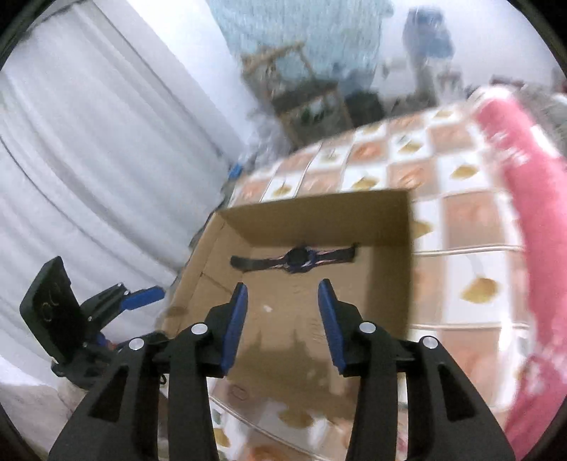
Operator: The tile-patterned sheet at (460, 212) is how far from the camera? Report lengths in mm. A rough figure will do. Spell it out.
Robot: Two hundred thirty-four millimetres.
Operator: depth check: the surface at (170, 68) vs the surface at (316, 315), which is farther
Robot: The surface at (170, 68).
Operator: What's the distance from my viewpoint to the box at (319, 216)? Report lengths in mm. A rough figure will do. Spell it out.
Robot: Two hundred eighty-three millimetres.
